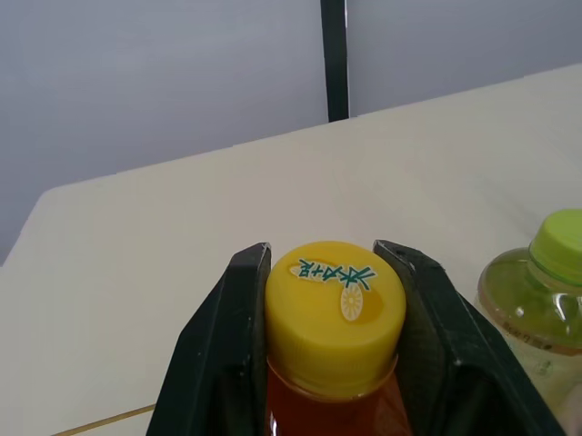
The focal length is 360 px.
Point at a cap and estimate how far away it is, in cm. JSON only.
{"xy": [556, 244], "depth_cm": 13.4}
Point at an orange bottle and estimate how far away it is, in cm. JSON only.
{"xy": [336, 303], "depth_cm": 7.3}
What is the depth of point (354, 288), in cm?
7.6
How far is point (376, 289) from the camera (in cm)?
7.6
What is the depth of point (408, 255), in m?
0.082
